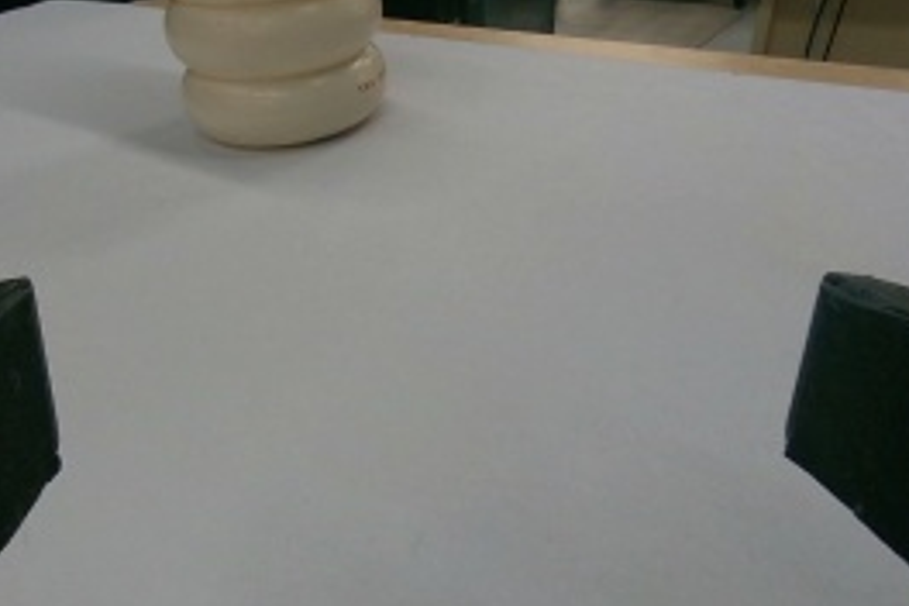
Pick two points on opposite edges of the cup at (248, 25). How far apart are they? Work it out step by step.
Real size ≈ 9.5 cm
Edges: (166, 25), (377, 25)
Size in the image = 377 - 166 = 211 px
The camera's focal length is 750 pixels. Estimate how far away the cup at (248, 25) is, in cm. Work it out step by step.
Depth = focal length · real size / size in the image = 750 · 9.5 / 211 = 33.8 cm
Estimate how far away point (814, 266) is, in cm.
23.6
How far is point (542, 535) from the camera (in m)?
0.164
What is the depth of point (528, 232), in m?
0.271
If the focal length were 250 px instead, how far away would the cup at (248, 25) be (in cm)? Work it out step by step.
Depth = focal length · real size / size in the image = 250 · 9.5 / 211 = 11.3 cm
